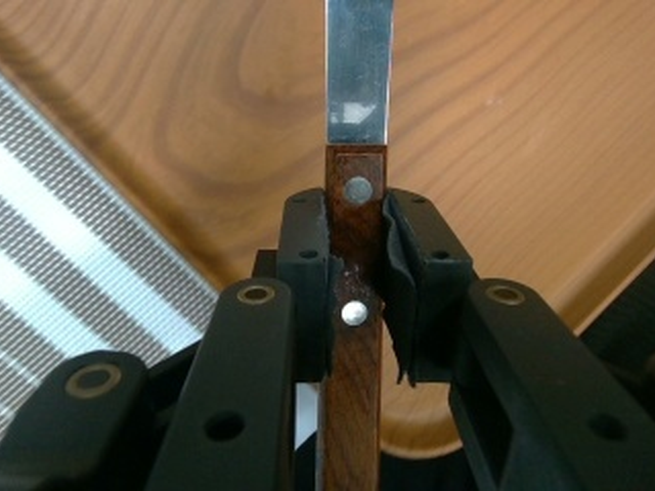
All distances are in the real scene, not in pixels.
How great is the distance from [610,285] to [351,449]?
0.13 metres

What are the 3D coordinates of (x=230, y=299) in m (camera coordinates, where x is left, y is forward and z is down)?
(0.016, 0.073, 0.009)

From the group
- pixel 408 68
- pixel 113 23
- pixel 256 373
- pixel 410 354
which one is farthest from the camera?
pixel 408 68

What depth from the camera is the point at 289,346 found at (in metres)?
0.06

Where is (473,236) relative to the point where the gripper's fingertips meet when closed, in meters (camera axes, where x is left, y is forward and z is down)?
(-0.045, 0.054, -0.005)

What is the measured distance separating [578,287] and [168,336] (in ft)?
0.51

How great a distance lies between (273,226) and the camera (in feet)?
0.48

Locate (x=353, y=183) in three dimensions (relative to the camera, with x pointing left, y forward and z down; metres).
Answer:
(-0.005, 0.094, -0.013)

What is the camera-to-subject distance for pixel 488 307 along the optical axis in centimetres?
7.1

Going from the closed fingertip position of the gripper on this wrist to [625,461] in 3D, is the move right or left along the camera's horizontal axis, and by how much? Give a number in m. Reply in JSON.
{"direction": "right", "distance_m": 0.021}

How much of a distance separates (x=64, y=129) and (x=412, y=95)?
110 millimetres

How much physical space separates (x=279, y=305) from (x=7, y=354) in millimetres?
114

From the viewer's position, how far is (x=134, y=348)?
0.14m

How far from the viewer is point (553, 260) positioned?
17.4cm

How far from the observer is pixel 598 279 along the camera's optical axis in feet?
0.57

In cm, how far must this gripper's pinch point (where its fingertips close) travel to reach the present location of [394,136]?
6.0

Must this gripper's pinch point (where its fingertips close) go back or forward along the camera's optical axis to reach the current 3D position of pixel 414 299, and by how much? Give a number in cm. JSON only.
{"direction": "back", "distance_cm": 3.2}

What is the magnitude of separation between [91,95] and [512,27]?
14.5 centimetres

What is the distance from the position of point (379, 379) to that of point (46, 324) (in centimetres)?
10.5

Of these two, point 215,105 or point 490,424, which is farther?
point 215,105

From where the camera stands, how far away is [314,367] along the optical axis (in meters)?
0.08

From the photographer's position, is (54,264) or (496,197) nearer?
(54,264)

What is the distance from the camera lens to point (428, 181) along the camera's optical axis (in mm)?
159

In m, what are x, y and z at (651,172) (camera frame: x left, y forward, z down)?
(-0.132, 0.180, -0.030)

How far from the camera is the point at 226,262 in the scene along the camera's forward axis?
0.477 feet

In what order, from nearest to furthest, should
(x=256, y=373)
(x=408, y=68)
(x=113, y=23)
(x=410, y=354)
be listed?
(x=256, y=373) → (x=410, y=354) → (x=113, y=23) → (x=408, y=68)

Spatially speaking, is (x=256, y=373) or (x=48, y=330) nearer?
(x=256, y=373)
